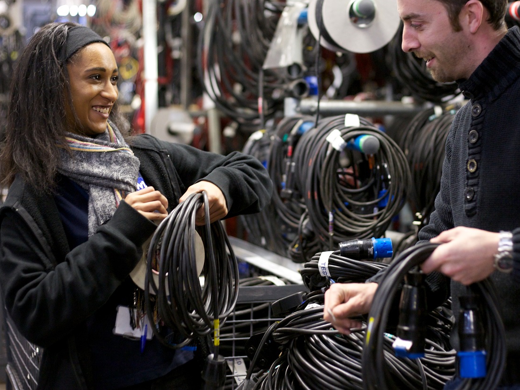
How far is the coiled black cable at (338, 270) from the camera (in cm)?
169.3
